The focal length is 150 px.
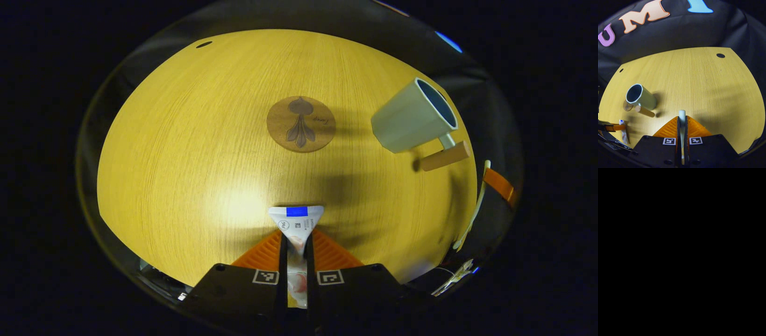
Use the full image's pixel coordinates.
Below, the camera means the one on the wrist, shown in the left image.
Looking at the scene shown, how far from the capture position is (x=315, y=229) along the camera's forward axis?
0.138m

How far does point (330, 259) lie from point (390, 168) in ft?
0.484

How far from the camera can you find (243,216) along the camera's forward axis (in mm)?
138

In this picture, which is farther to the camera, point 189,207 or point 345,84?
point 345,84

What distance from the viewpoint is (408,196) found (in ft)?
0.544

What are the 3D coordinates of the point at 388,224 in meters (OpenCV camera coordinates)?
(0.113, 0.074, 0.155)

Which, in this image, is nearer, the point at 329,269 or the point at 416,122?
the point at 329,269

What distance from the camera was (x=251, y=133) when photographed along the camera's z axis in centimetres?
15.4

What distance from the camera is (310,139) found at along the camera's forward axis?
6.35 inches

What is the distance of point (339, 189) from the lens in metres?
0.156

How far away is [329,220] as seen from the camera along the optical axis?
0.486 feet

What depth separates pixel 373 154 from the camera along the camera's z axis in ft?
0.559

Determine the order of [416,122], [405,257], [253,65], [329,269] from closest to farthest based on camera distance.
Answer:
[329,269], [416,122], [405,257], [253,65]

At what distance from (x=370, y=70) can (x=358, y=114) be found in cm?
17.4

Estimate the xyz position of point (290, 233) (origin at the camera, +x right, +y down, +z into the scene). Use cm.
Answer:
(-0.8, 6.1, 12.1)

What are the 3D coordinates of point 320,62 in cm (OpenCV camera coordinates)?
(3.8, -22.9, 19.9)

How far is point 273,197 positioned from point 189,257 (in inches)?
5.73

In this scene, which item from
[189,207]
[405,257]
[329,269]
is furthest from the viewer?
[405,257]

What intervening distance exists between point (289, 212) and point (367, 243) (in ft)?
0.353

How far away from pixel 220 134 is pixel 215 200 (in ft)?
0.273

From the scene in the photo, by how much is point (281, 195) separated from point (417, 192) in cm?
19.5

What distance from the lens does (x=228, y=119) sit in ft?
0.503

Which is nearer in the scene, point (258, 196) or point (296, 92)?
point (258, 196)
